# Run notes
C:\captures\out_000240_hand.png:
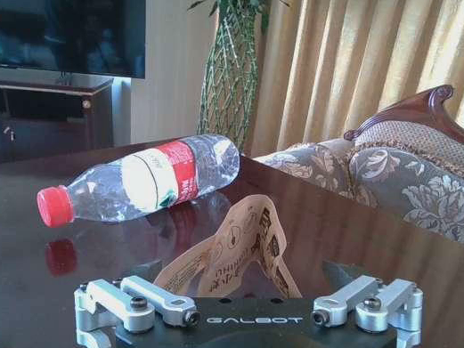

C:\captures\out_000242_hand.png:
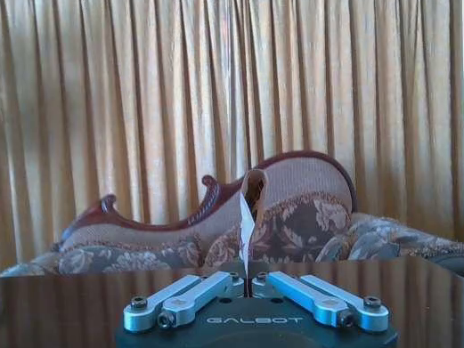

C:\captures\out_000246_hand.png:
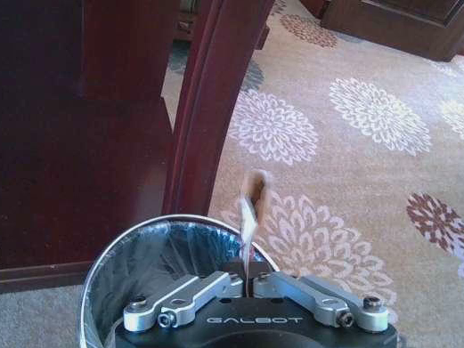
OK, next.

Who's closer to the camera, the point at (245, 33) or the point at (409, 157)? It's the point at (245, 33).
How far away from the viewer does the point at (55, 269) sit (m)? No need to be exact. Approximately 0.5 m.
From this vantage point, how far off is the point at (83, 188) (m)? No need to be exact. Maybe 0.6 m.
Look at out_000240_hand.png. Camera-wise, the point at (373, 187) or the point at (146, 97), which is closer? The point at (373, 187), by the look of it.
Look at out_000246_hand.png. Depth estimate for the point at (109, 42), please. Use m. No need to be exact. Maybe 0.7 m.
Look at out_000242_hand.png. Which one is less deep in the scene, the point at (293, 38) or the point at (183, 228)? The point at (183, 228) is nearer.
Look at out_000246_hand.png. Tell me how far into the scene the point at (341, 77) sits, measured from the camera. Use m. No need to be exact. 1.4 m.
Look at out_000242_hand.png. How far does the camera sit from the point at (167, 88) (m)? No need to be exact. The point at (167, 88) sits about 2.4 m away.
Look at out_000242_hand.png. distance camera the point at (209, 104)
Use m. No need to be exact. 2.4 m or so.
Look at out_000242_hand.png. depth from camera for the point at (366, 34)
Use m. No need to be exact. Around 2.5 m.
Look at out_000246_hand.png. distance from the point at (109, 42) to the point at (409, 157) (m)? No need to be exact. Roughly 1.0 m.
